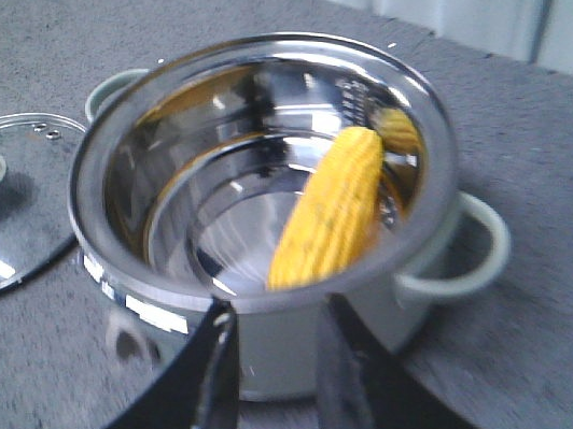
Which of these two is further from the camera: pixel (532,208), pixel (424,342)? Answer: pixel (532,208)
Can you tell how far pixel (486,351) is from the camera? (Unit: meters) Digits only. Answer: 0.366
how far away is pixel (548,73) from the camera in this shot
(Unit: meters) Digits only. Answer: 0.533
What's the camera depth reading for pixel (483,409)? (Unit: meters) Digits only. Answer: 0.344
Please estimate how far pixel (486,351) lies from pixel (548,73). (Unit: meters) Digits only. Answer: 0.313
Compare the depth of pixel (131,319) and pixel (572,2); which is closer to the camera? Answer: pixel (131,319)
